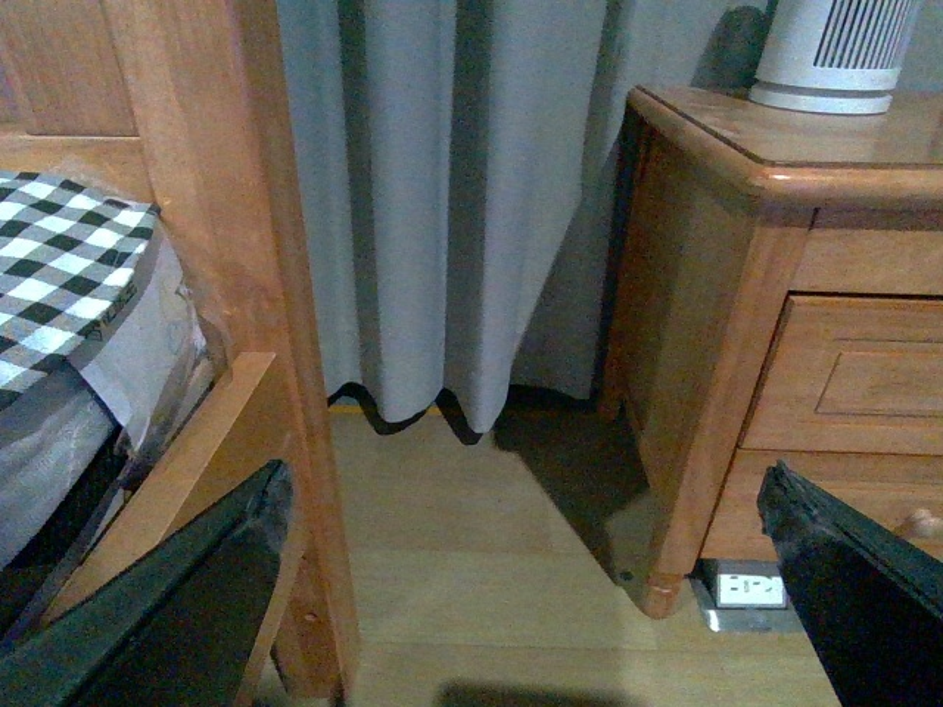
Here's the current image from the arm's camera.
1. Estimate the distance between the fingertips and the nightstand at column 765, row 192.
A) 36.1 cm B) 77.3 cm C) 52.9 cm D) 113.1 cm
A)
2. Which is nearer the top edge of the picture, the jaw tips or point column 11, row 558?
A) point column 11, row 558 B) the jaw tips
B)
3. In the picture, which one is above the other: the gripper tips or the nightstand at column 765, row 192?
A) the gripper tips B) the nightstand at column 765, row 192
B)
